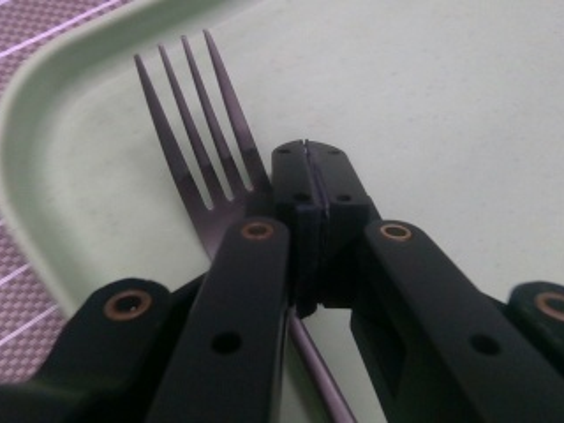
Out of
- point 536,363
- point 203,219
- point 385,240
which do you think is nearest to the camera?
point 536,363

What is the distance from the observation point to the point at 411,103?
0.12 m

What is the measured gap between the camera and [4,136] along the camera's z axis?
0.09 m

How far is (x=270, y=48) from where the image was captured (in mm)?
111

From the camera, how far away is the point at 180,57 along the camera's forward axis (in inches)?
4.11

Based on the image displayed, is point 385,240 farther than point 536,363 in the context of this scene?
Yes

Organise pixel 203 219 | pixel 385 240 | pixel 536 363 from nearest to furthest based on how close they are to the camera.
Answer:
pixel 536 363, pixel 385 240, pixel 203 219

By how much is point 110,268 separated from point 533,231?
0.13m

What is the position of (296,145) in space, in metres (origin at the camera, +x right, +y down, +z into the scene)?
(0.004, -0.018, 0.107)

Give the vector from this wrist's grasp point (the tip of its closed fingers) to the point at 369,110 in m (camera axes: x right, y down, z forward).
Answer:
(0.023, -0.026, 0.008)

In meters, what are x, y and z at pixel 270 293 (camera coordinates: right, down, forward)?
(-0.002, 0.013, 0.063)

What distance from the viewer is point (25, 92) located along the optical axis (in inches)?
3.46

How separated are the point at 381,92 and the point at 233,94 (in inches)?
1.79

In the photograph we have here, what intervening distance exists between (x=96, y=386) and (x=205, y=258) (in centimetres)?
5.3

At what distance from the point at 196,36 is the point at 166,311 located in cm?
7.9

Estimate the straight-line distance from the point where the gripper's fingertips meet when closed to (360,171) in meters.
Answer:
0.02

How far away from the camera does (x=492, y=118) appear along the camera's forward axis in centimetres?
12.5

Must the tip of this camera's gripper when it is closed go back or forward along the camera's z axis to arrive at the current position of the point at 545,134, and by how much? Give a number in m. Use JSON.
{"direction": "forward", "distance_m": 0.021}

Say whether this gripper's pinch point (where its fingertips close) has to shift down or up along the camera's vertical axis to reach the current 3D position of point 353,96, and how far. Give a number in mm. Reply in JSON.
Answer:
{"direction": "up", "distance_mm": 30}

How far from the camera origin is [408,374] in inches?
2.47

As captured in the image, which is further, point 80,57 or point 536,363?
point 80,57

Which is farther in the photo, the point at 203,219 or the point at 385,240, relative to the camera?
the point at 203,219

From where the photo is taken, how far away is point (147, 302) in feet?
0.21

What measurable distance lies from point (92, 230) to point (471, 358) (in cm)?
8.7

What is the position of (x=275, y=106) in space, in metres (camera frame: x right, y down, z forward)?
(-0.002, -0.030, 0.109)

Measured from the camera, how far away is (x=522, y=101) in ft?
0.42

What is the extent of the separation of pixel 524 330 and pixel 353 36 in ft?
0.30
